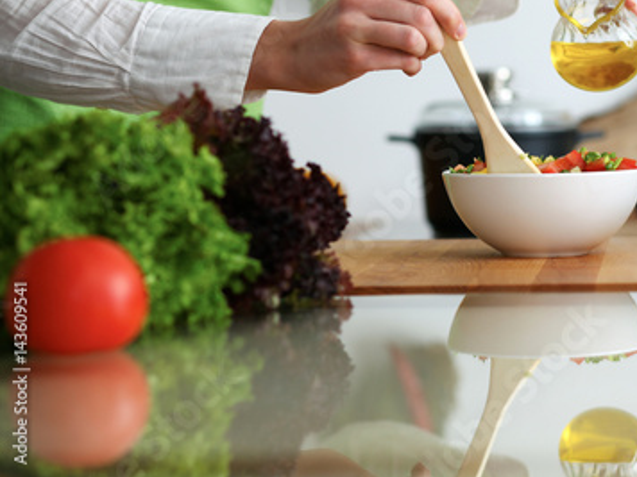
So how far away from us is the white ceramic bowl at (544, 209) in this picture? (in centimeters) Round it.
The white ceramic bowl at (544, 209) sits about 130 cm away.
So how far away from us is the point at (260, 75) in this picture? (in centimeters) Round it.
The point at (260, 75) sits about 130 cm away.
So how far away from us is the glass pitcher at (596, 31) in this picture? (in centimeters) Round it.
The glass pitcher at (596, 31) sits about 136 cm away.
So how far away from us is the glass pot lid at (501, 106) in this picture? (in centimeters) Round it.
The glass pot lid at (501, 106) sits about 209 cm away.
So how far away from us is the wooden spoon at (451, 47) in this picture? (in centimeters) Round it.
The wooden spoon at (451, 47) sits about 130 cm away.
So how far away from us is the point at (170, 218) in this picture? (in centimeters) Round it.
The point at (170, 218) sits about 102 cm away.
